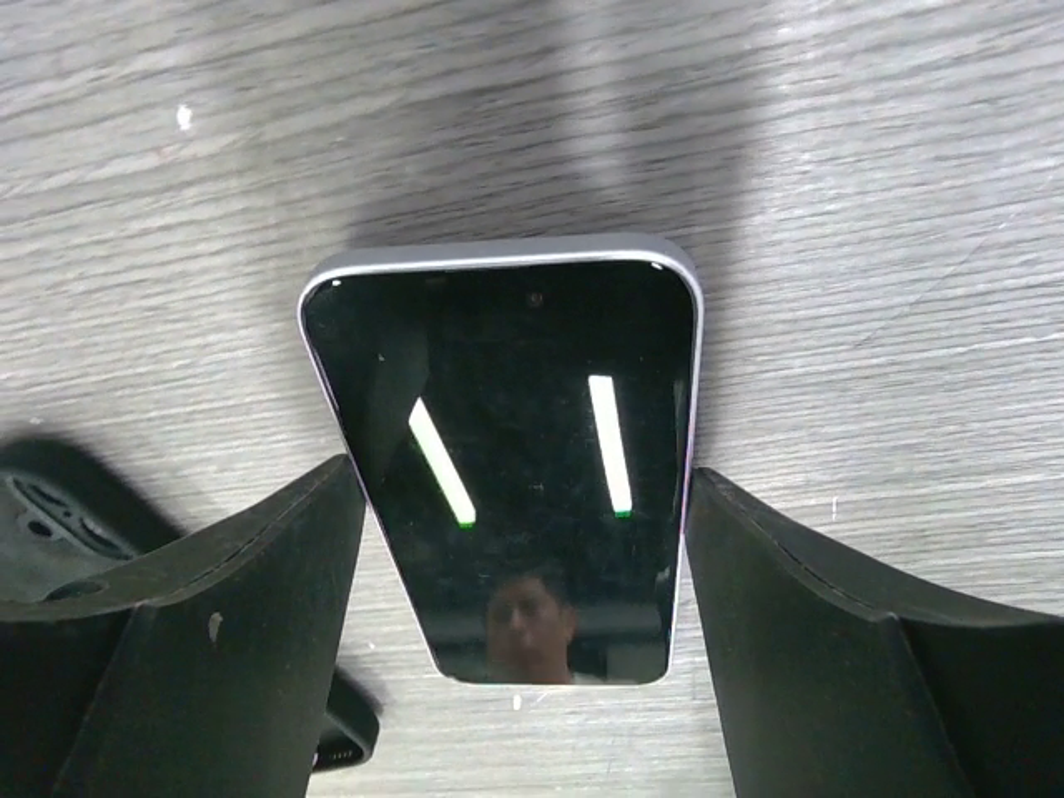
In the real world, how wide is the phone at (x=511, y=381)? Answer in mm.
about 70 mm
